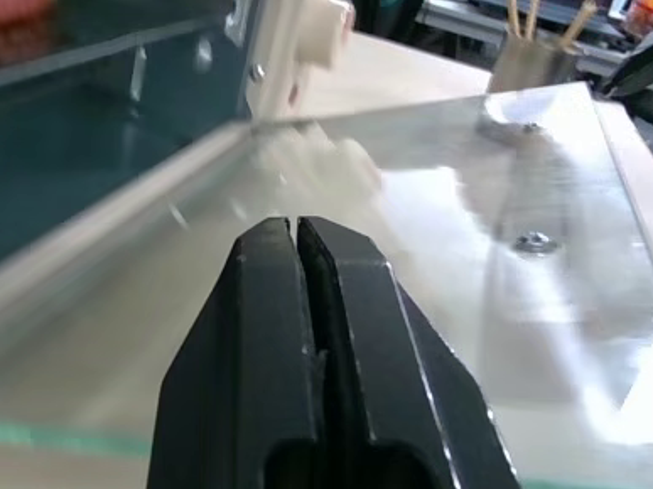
Please report the distance between the lens and the spot at (x=31, y=272). Answer in a sentence.
Answer:
The estimated depth of the spot at (x=31, y=272) from the camera is 206 mm.
Looking at this photo, is the spot at (x=0, y=319) farther from the camera than the spot at (x=361, y=327)? (yes/no)
Answer:
yes
dist the spot at (x=31, y=272) to the spot at (x=0, y=319)? Answer in a sentence.
Answer:
Going straight from the spot at (x=31, y=272) to the spot at (x=0, y=319) covers 20 mm.
Could you estimate how far the spot at (x=360, y=371) is from the camera? Answer in a sentence.
Answer:
From where the picture was taken, the spot at (x=360, y=371) is about 64 mm away.
